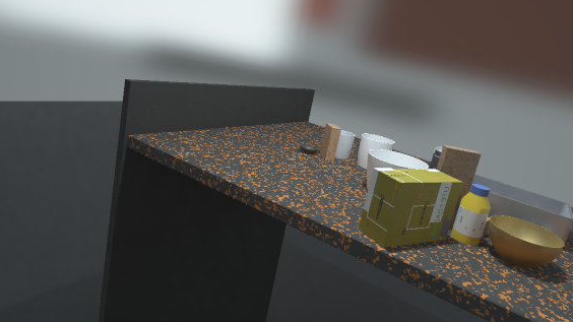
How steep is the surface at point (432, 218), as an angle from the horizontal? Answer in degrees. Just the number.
90

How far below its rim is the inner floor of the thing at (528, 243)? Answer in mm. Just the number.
48

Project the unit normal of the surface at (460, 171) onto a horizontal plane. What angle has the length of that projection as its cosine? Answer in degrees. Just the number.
0

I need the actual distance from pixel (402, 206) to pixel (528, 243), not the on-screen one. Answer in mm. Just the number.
205

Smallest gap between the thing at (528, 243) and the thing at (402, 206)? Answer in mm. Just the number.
62

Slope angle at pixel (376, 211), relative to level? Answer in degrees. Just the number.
90

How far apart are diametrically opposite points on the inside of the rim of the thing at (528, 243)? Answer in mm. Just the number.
113

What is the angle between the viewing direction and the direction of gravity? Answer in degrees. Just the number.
74

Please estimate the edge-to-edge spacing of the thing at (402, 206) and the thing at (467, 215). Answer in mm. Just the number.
25

